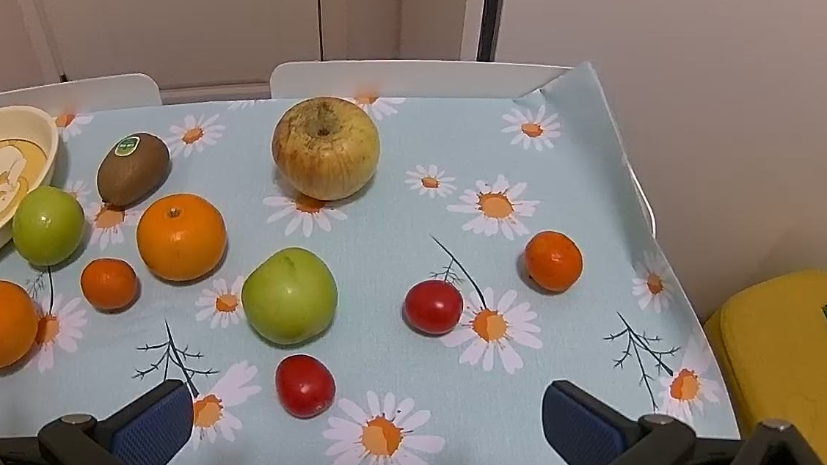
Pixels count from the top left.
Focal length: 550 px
[request] Reading the image line by line, starting at the top like a page of text, which of the tangerine seen at x=552, y=260 or the yellowish apple comes later?
[reply] the tangerine
[request] Which way could the tangerine seen at x=552, y=260 slide in the image and risk hitting the yellowish apple, right or left?
[reply] left
[request] If you sort the yellowish apple and the tangerine seen at x=552, y=260 by x ascending, which is at index 0, the tangerine seen at x=552, y=260 or the yellowish apple?
[reply] the yellowish apple
[request] Scrolling through this picture from its upper end, which of the tangerine seen at x=552, y=260 or the yellowish apple do you come across first?
[reply] the yellowish apple
